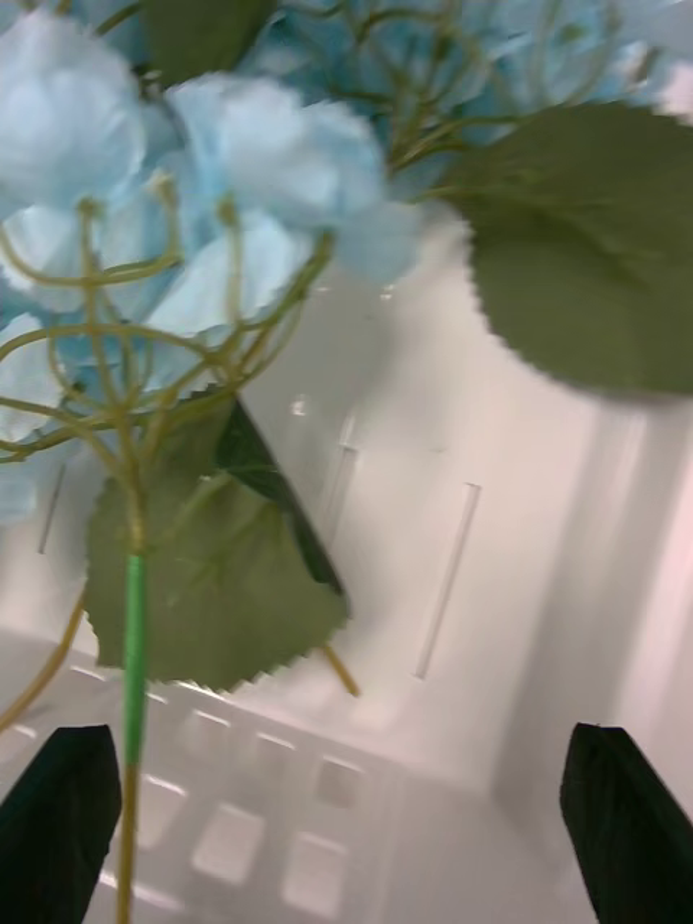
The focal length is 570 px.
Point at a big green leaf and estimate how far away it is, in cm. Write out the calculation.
Position in the image: (581, 246)
Edge pixels: (567, 107), (567, 380)
Span in the image = 380 − 107 = 273 px
Physical span ≈ 8.8 cm
Distance = focal length × physical span ÷ span in the image = 570 × 8.8 ÷ 273 = 18.4 cm
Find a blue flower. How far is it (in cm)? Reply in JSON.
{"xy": [68, 117], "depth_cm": 11.9}
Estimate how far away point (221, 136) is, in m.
0.119
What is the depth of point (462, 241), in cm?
21.4
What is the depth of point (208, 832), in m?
0.153
